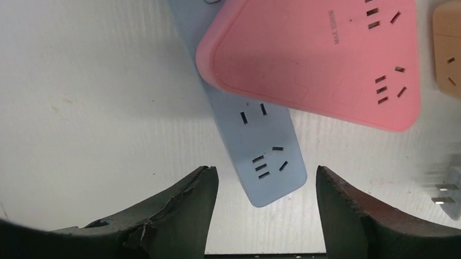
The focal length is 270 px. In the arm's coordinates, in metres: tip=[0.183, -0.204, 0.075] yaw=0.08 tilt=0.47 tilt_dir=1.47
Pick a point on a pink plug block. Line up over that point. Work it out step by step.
Pink plug block: at (307, 48)
Spot straight below the gripper: (259, 152)
Offset right in the image: about 0.022 m
Offset up in the image: about 0.064 m
Image right, in the arm's axes = (cos(yaw), sin(yaw)) = (cos(0.08), sin(0.08)) = (0.997, 0.080)
Image up, in the arm's axes = (-sin(yaw), cos(yaw)) = (-0.080, 0.997)
Move = offset right * image right + offset up * image up = 0.022 * (0.997, 0.080) + 0.064 * (-0.080, 0.997) = (0.017, 0.066) m
Target = tip + move = (0.183, -0.204) + (0.017, 0.066) = (0.200, -0.138) m
Distance to move = sqrt(0.017^2 + 0.066^2) = 0.068 m
Already lined up (within 0.02 m)? 0.068 >= 0.02, so no
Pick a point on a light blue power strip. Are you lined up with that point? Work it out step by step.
Light blue power strip: at (253, 122)
Spot straight below the gripper: (259, 152)
Offset right in the image: about -0.003 m
Offset up in the image: about 0.020 m
Image right, in the arm's axes = (cos(yaw), sin(yaw)) = (cos(0.08), sin(0.08)) = (0.997, 0.080)
Image up, in the arm's axes = (-sin(yaw), cos(yaw)) = (-0.080, 0.997)
Move = offset right * image right + offset up * image up = -0.003 * (0.997, 0.080) + 0.020 * (-0.080, 0.997) = (-0.005, 0.020) m
Target = tip + move = (0.183, -0.204) + (-0.005, 0.020) = (0.178, -0.184) m
Distance to move = sqrt((-0.005)^2 + 0.020^2) = 0.021 m
Lined up (within 0.02 m)? 0.021 >= 0.02, so no
